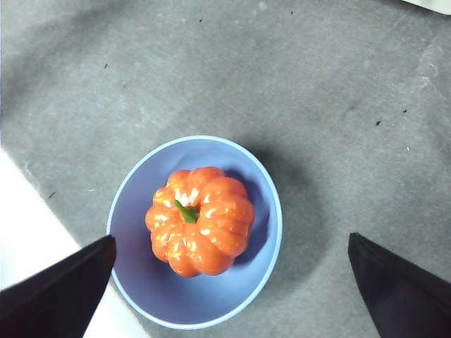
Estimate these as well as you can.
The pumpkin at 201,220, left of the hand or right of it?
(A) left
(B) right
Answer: A
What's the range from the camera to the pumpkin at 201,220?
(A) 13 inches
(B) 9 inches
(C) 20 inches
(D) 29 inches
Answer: B
